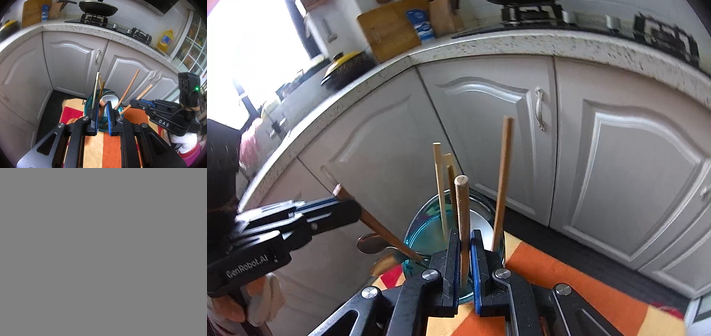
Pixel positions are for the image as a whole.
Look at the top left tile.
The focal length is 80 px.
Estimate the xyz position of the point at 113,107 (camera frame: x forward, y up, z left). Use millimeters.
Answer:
(251, -75, -38)

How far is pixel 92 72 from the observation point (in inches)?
22.98

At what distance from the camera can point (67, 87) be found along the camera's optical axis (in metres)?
0.75

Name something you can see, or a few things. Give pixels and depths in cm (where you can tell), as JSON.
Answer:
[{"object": "orange striped cloth", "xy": [111, 146], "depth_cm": 25.0}, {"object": "speckled countertop", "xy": [82, 30], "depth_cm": 33.4}, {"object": "teal glass jar", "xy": [89, 103]}, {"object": "wok", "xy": [98, 7]}, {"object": "oil bottle", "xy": [165, 40]}, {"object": "flat brown wooden utensil", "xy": [102, 110]}]

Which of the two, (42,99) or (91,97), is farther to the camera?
(42,99)

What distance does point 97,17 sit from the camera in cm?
52.6

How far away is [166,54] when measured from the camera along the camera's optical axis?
0.64 m

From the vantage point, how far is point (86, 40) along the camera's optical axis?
39.9 centimetres

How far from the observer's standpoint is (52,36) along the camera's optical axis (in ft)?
1.21

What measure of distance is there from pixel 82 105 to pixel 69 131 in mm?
284

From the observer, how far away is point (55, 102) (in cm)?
75.3

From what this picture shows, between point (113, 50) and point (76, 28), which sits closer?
point (76, 28)

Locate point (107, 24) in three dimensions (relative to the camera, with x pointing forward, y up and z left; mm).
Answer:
(518, 488, -45)

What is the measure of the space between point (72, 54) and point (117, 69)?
0.32 metres

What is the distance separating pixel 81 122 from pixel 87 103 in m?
0.14

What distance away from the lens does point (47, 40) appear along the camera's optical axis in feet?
1.25

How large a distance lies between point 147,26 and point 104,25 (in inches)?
25.04

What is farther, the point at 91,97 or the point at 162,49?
the point at 162,49
